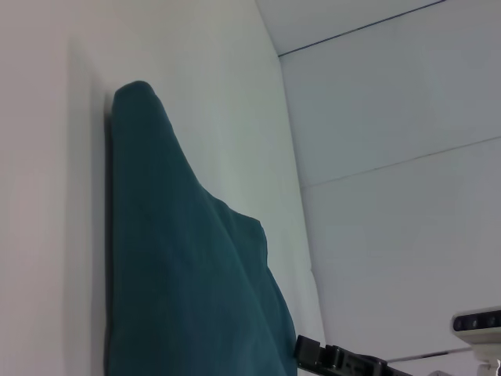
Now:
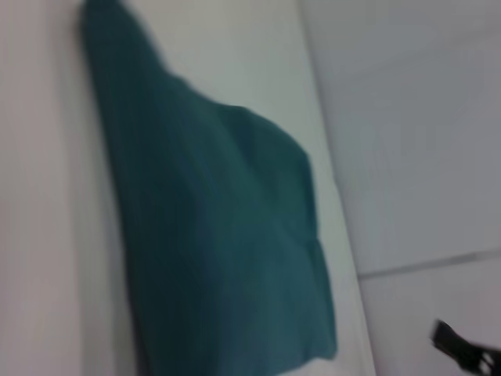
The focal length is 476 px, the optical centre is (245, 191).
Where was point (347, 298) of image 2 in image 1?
out of view
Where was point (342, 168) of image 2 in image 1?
[319, 260]
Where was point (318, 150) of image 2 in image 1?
[297, 241]
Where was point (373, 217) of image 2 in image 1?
[347, 310]
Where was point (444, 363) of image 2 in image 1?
out of view
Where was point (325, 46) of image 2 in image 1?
[306, 146]
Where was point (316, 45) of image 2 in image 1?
[298, 144]
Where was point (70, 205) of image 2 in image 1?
[88, 275]
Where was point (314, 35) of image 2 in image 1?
[296, 136]
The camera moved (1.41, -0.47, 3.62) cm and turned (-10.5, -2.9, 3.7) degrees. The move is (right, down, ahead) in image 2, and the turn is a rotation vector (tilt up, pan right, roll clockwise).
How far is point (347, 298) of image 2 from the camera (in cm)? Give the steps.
Same point in image 1: out of view, so can't triangulate
Depth: about 73.9 cm
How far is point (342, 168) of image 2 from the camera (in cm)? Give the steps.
Same point in image 1: (319, 260)
Lens distortion: small
Without the rotation = (319, 260) rotated by (10.5, 2.9, -3.7) degrees = (345, 167)
Parallax in x = 345 - 342 = 3 px, too small to triangulate
Depth: about 93.4 cm
